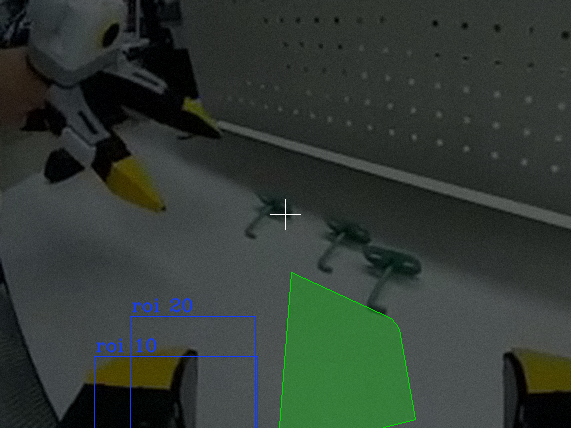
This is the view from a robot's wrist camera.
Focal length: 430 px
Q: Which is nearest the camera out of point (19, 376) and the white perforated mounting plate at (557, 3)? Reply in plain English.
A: Point (19, 376) and the white perforated mounting plate at (557, 3) differ in depth, and the closer of them is the white perforated mounting plate at (557, 3).
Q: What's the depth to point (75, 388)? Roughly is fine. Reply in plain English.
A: The depth of point (75, 388) is 250 millimeters.
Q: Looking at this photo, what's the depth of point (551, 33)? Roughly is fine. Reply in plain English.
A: Point (551, 33) sits 225 millimeters from the camera.
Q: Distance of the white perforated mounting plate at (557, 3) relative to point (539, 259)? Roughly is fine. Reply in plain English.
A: Measured in 3D, the distance from point (539, 259) to the white perforated mounting plate at (557, 3) is 182 millimeters.
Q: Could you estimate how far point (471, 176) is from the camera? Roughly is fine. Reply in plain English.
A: The estimated depth of point (471, 176) from the camera is 338 millimeters.
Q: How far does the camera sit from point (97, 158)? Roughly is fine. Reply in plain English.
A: The camera sees point (97, 158) at a depth of 297 millimeters.
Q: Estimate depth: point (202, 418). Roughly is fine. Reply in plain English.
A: The camera is separated from point (202, 418) by 224 millimeters.
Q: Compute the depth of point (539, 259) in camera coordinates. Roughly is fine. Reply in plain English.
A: Measured from the camera, point (539, 259) is 270 millimeters away.
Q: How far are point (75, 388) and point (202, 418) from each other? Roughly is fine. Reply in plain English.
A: The Euclidean distance from point (75, 388) to point (202, 418) measures 99 millimeters.
